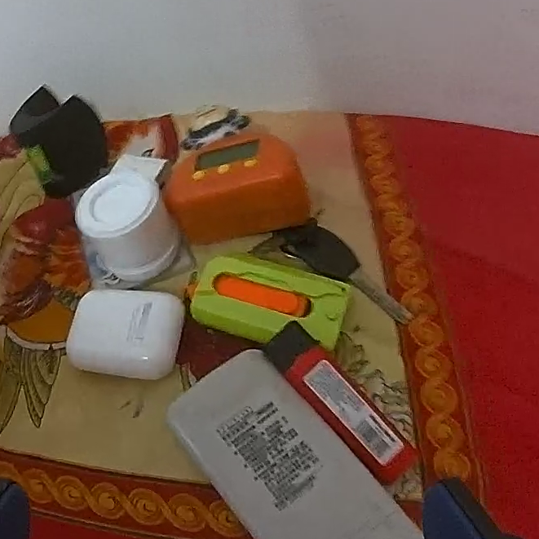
For the grey-white remote to get to the black holder @ (62,135), it must be dragged across the image to the left.
Carrying the key to the white jar means a horizontal move to the left in the frame.
The white case @ (127,333) sits, compared with the key, to the left in the photo.
